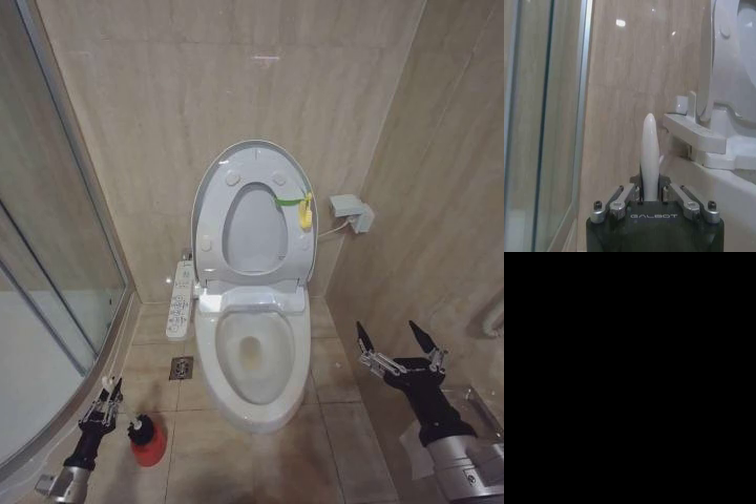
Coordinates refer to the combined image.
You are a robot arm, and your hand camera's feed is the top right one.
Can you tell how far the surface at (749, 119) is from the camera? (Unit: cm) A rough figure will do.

52 centimeters

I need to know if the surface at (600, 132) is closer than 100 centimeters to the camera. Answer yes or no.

yes

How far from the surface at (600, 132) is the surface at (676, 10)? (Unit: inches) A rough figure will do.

23 inches

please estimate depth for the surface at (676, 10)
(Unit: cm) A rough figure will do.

85 centimeters

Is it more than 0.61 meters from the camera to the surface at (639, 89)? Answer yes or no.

yes

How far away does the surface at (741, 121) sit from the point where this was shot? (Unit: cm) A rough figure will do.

53 centimeters

